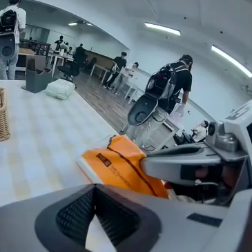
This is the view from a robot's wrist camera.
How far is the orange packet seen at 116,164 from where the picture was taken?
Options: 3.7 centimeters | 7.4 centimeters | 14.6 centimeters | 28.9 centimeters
14.6 centimeters
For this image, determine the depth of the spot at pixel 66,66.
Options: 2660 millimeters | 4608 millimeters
2660 millimeters
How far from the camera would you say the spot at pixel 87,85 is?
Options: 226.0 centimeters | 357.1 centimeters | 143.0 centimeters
357.1 centimeters
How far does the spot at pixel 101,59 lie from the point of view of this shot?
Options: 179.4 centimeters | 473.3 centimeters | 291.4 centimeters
473.3 centimeters
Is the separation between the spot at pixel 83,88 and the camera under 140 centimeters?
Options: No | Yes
No
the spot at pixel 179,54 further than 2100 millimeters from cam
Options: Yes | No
Yes
